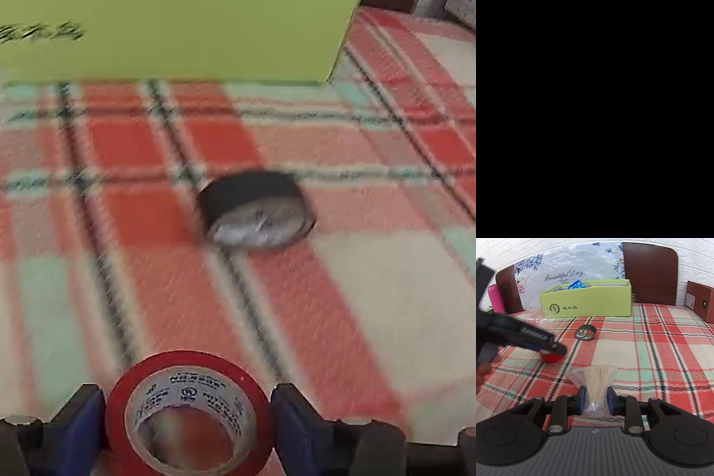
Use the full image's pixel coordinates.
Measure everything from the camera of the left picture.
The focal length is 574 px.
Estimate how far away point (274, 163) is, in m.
0.28
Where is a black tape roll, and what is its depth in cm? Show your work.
Location: (256, 208)
Opposite edges: (201, 220), (309, 201)
Size in pixels = √((309 − 201)² + (220 − 201)²) = 110 px
True size ≈ 4.4 cm
Depth = focal length × true size ÷ size in pixels = 574 × 4.4 ÷ 110 = 23.0 cm
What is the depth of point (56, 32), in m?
0.26
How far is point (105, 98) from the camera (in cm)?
28.4
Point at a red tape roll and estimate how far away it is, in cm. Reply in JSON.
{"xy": [187, 442], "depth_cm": 15.7}
